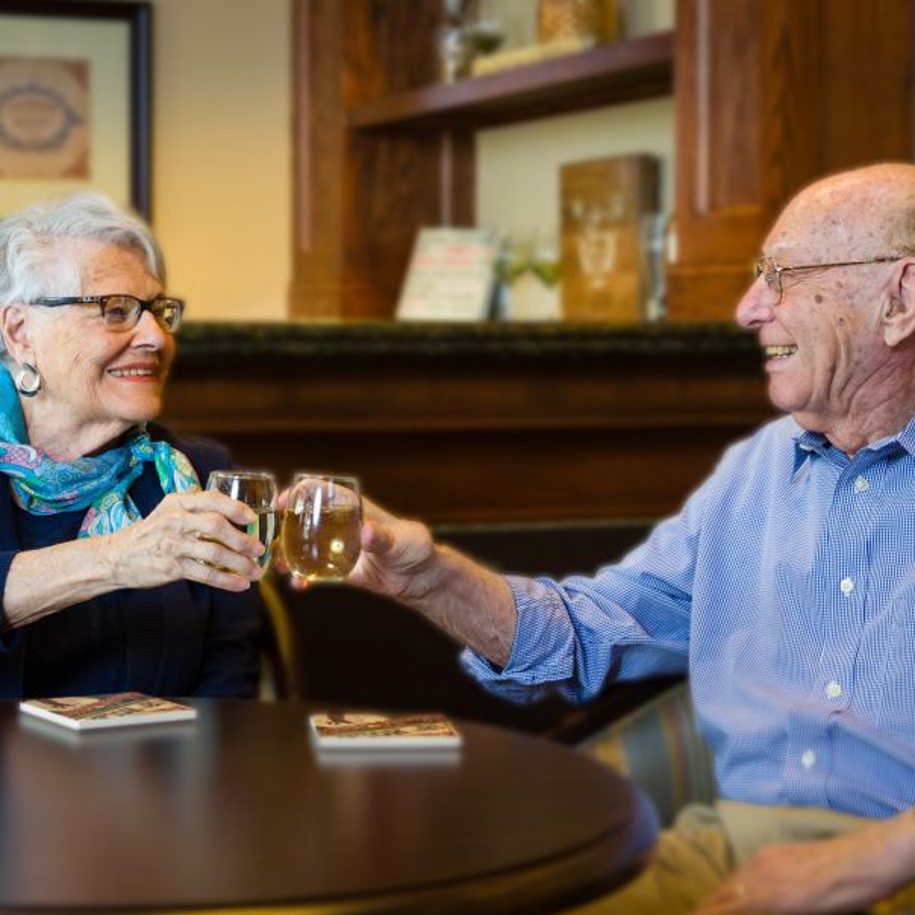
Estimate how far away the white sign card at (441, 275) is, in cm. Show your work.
Edges: (404, 275), (497, 275)
Real size: about 23.8 cm
Apparent size = 497 - 404 = 93 px
Focal length: about 1840 px
Depth = focal length * real size / apparent size = 1840 * 23.8 / 93 = 470.9 cm
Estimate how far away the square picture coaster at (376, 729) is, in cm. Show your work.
Edges: (309, 733), (460, 733)
Real size: about 14.2 cm
Apparent size = 460 - 309 = 151 px
Depth = focal length * real size / apparent size = 1840 * 14.2 / 151 = 173.0 cm
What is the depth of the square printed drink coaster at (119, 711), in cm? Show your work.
Edges: (27, 716), (189, 705)
Real size: about 15.9 cm
Apparent size = sqrt((189 - 27)^2 + (716 - 705)^2) = 162 px
Depth = focal length * real size / apparent size = 1840 * 15.9 / 162 = 180.6 cm
